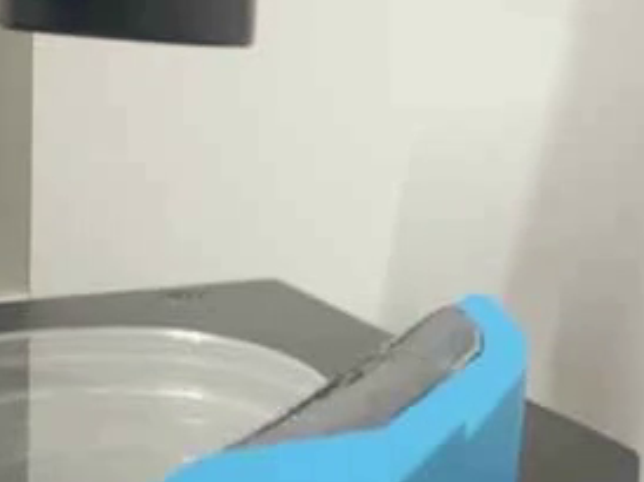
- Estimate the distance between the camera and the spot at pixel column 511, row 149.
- 353 millimeters
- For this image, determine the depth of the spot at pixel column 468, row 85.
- 368 millimeters
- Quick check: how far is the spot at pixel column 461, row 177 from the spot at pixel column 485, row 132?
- 20 millimeters
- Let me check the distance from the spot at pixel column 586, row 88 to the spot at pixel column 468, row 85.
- 59 millimeters
